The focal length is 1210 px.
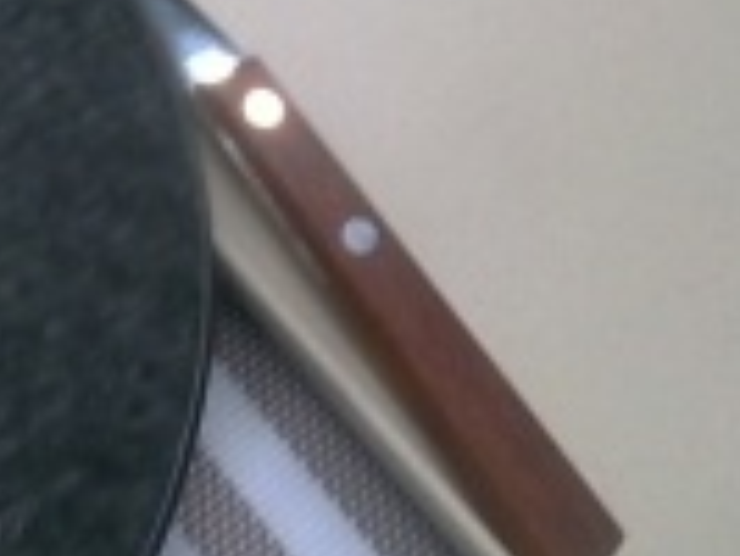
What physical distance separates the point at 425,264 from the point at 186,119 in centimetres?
5.2

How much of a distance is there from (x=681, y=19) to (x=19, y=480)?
167mm

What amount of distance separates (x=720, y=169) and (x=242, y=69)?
9.5 cm

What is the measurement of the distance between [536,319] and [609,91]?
54 millimetres

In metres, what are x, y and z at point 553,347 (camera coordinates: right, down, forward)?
(0.030, 0.012, 0.215)

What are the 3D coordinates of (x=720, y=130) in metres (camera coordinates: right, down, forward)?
(0.066, -0.029, 0.248)

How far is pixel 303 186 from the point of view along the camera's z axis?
0.20 metres

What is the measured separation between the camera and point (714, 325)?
0.746 ft

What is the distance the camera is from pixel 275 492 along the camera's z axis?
19.1 cm

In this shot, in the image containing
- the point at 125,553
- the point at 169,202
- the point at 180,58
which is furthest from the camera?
the point at 180,58

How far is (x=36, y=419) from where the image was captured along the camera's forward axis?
165 mm

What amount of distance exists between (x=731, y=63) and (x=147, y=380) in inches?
5.77

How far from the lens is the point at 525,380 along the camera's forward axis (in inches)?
8.30

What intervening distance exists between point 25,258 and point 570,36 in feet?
0.41

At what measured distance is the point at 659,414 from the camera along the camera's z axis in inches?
8.52

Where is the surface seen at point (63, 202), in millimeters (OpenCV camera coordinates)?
(-47, -11, 180)

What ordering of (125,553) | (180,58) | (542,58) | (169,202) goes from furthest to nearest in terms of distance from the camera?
(542,58)
(180,58)
(169,202)
(125,553)

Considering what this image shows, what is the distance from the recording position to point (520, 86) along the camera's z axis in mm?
238

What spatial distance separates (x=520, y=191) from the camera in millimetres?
227

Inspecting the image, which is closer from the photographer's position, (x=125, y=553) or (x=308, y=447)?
(x=125, y=553)

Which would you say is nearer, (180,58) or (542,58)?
(180,58)

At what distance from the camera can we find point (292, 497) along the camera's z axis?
19.1 centimetres

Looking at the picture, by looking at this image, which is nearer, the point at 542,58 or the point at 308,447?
the point at 308,447
